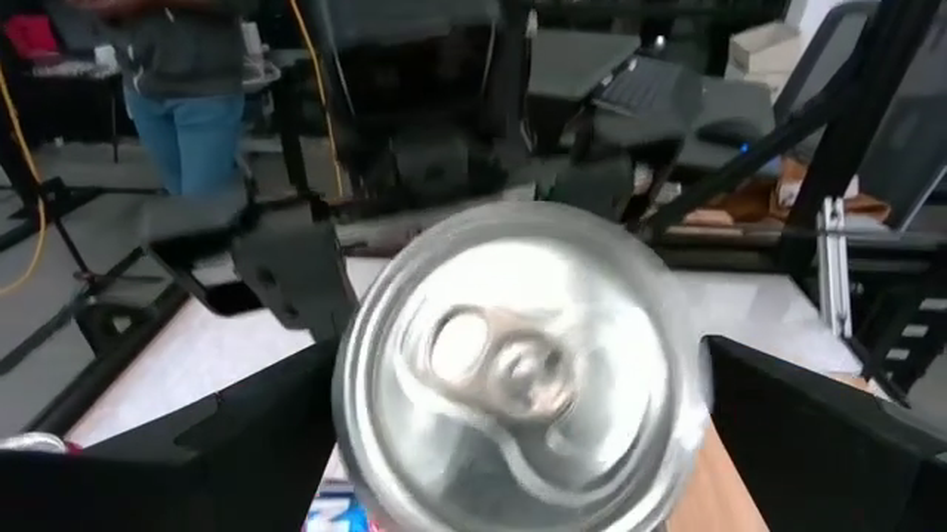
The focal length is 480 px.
[request] how far left-right is the silver can at (521, 393) relative to the hand
Use m. Format: JSON Use signs: + is left.
[reply] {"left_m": 0.003}
